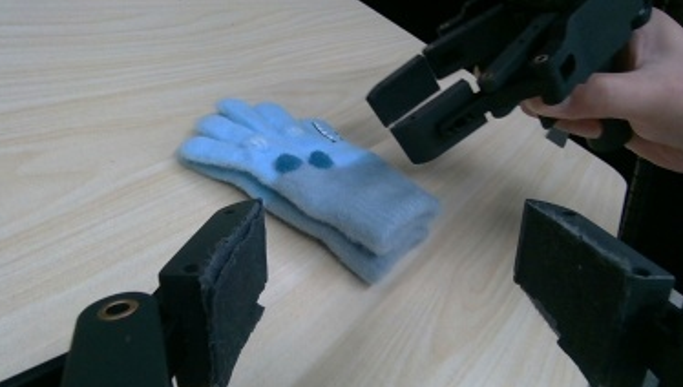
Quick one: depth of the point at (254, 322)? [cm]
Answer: I'd say 9.2 cm.
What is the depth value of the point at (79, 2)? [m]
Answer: The depth is 0.282 m.
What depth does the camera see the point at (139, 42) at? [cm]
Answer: Around 27.2 cm.
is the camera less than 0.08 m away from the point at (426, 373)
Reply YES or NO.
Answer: NO
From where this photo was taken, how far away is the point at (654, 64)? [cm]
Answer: Estimated at 19.0 cm.
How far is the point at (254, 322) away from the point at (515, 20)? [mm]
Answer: They're about 202 mm apart.
